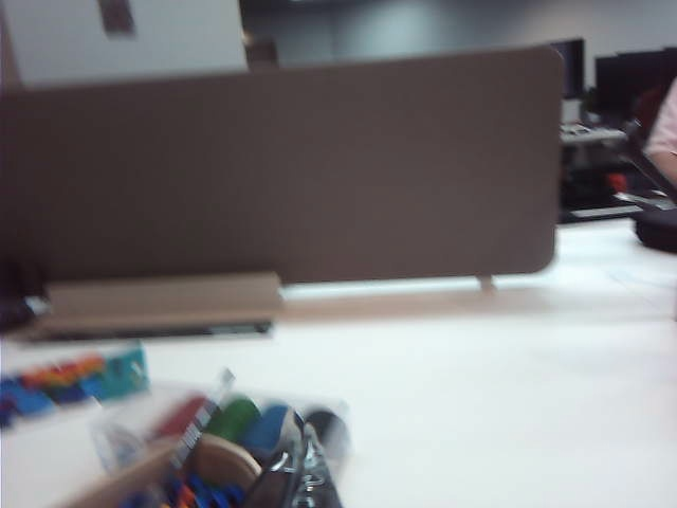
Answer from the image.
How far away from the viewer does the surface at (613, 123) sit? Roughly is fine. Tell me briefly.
Close to 382 cm.

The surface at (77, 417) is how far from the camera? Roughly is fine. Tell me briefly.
50 cm or so.

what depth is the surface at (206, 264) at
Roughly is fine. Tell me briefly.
Depth: 76 cm.

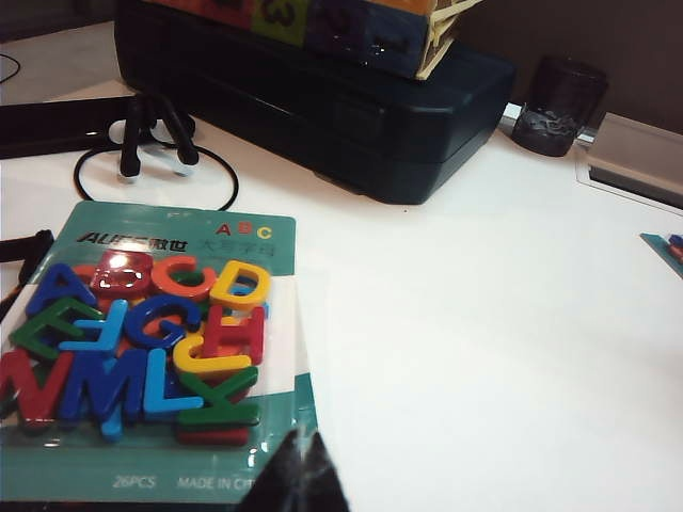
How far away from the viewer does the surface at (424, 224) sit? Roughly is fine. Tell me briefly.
Close to 41 cm.

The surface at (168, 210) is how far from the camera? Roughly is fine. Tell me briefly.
30 cm or so.

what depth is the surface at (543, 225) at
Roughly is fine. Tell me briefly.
Depth: 45 cm.

